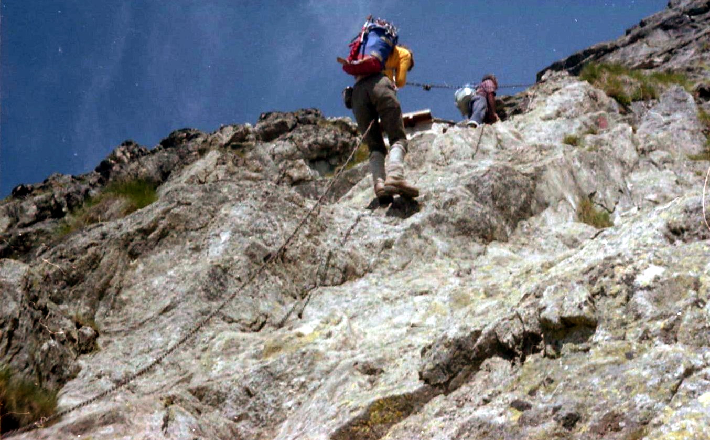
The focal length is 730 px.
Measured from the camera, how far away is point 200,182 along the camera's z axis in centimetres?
1451

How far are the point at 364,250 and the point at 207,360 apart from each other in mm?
2802

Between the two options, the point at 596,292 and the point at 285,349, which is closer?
the point at 596,292

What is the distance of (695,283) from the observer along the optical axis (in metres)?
4.63

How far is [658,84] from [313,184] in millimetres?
8119

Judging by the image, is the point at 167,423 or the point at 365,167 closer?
the point at 167,423

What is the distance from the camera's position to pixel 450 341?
540 cm

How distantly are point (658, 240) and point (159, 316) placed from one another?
5223mm

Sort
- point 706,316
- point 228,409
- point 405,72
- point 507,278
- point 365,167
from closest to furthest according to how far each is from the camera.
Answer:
point 706,316 < point 228,409 < point 507,278 < point 405,72 < point 365,167

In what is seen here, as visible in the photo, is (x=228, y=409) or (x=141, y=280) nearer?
(x=228, y=409)

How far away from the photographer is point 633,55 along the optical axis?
926 inches

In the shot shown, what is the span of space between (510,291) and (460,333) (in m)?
1.56

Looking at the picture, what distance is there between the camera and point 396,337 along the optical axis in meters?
6.80

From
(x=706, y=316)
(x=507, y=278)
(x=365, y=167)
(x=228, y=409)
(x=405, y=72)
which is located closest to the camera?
(x=706, y=316)

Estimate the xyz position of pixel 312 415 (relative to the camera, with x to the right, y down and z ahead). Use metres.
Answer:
(-0.33, 1.50, 5.62)

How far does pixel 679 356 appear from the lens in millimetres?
4082

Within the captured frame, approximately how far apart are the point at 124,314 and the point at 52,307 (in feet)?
2.58

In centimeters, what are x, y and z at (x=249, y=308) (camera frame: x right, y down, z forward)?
(-117, 98, 810)

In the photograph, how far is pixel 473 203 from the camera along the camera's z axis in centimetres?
1006

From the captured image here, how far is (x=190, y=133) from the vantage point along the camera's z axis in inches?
808

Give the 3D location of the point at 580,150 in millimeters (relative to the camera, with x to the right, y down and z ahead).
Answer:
(3765, -1161, 12211)

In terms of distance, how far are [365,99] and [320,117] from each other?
9625 mm

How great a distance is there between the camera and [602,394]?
13.4 ft
